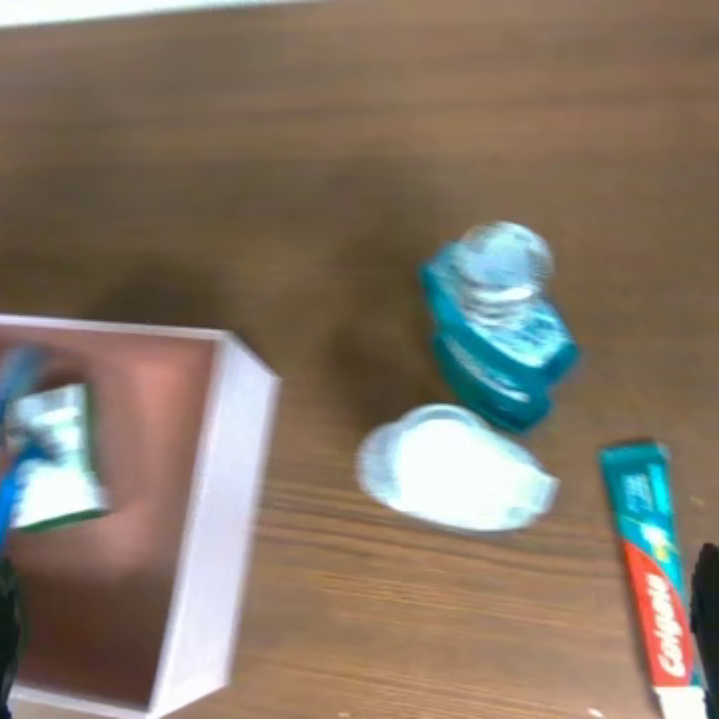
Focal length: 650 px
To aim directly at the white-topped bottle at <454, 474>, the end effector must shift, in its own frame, down.
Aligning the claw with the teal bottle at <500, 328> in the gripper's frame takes 6.6 centimetres right and 2.6 centimetres down.
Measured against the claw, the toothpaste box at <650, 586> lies right.
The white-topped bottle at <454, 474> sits 22.7 centimetres from the camera.
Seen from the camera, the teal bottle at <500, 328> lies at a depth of 26.0 centimetres.
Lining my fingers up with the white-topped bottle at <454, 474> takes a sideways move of 4.2 centimetres right.
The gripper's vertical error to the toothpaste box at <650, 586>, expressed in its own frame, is 17.5 centimetres down.
